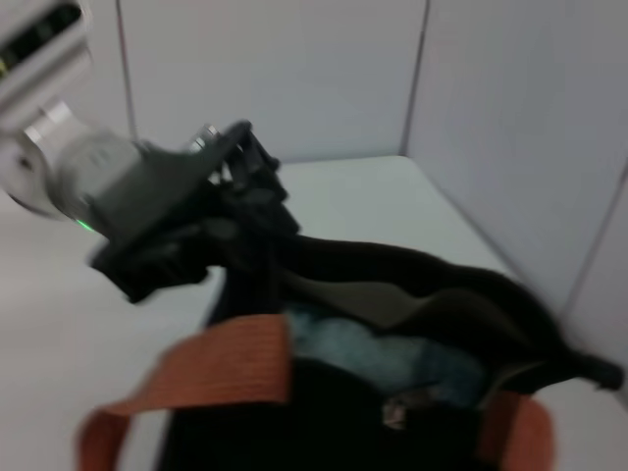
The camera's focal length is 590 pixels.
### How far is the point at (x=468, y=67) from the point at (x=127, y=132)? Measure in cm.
45

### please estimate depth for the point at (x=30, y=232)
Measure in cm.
70

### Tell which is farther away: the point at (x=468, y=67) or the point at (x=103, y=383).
point at (x=468, y=67)

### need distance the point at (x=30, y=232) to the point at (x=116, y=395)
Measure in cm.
29

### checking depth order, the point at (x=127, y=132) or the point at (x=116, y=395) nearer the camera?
point at (x=116, y=395)

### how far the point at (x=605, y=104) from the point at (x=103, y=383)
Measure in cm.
51

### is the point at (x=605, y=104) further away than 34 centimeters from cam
yes

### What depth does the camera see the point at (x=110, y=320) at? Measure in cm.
59

